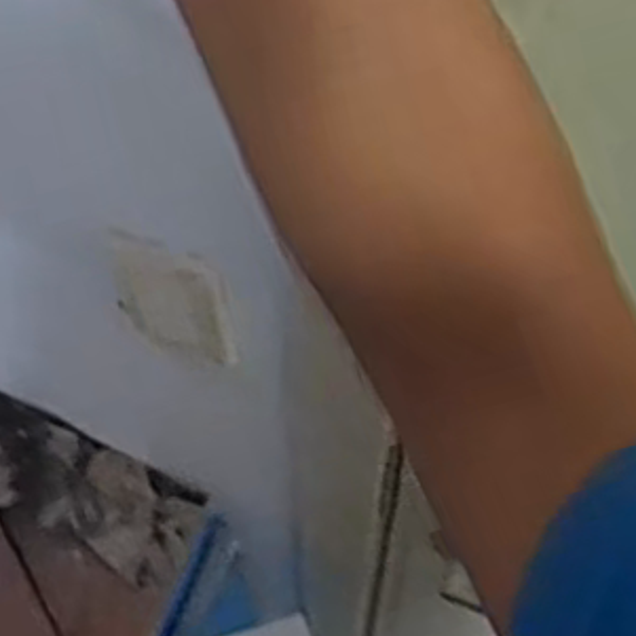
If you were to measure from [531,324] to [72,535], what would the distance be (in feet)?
2.587

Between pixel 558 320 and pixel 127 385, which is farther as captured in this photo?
pixel 127 385

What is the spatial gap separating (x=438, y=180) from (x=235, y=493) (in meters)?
0.803

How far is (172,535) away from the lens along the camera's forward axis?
1.038 m

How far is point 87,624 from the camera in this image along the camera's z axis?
101.1 cm

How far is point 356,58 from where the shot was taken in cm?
30.0

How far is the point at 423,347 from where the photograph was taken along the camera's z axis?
0.324 metres

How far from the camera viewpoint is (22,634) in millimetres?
1008

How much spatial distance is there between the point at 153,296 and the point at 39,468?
380 millimetres

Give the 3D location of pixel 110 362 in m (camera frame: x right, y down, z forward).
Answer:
(-0.176, 0.037, 1.024)

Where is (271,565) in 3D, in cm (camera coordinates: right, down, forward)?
(-4.4, 22.7, 112.8)

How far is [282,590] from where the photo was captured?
1148mm

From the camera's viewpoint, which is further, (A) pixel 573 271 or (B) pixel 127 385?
(B) pixel 127 385

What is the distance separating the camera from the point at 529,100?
0.325 meters

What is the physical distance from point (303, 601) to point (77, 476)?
10.10 inches

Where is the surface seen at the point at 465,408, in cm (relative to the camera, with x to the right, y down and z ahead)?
(3.8, 2.3, 32.1)

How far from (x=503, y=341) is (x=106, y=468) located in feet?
2.585

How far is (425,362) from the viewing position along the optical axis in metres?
0.325

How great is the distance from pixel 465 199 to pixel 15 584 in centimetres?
81.0

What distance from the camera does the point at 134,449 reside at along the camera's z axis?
1068 mm
